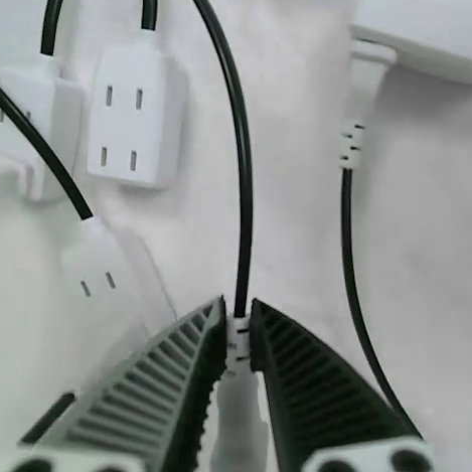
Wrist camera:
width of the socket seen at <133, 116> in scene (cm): 3.0
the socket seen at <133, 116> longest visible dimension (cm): 4.8
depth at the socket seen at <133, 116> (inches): 5.8
